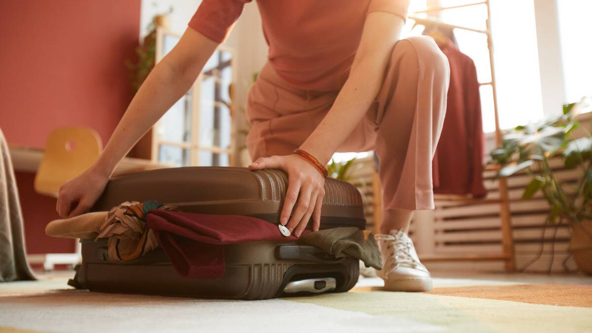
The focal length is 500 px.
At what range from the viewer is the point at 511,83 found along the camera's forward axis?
3.06 meters

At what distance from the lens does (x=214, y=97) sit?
4.22 m

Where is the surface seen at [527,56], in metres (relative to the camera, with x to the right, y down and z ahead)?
(1.38, -0.65, 3.01)

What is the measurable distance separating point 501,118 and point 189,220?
2.79 meters

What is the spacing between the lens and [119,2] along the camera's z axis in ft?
13.1

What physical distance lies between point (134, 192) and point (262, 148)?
18.9 inches

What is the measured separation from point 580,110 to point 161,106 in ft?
6.87

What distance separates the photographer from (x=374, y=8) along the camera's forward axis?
3.53 feet

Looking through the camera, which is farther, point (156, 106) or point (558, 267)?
point (558, 267)

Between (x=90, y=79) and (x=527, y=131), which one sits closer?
(x=527, y=131)

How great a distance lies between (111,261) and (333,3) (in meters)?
0.74

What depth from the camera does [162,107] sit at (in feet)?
3.53

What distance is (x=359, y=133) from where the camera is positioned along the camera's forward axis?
4.20 ft

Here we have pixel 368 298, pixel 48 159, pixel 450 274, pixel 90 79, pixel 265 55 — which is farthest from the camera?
pixel 265 55

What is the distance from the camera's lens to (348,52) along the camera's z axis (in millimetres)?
1229

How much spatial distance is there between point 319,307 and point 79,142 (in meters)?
2.48

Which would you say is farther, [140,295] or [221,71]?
[221,71]

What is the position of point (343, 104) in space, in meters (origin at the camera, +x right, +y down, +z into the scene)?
(0.09, -0.11, 0.93)

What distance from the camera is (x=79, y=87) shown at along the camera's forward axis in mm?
3713

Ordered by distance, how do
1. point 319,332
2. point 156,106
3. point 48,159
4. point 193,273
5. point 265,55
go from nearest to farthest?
point 319,332, point 193,273, point 156,106, point 48,159, point 265,55

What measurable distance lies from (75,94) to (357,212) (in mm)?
3249

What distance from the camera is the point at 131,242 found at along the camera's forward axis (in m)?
0.87

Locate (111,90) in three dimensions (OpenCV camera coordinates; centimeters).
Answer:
(-142, -58, 387)
